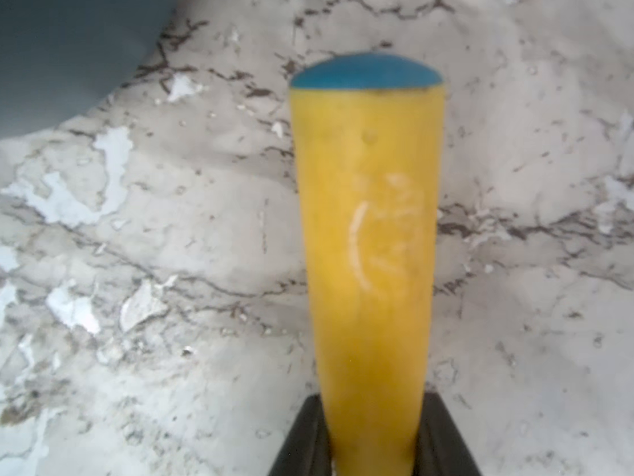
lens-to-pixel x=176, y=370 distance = 101 millimeters
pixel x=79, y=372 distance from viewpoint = 101 millimeters
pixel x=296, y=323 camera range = 99 millimeters
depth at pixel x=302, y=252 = 95 millimeters
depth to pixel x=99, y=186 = 92 millimeters
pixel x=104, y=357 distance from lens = 100 millimeters
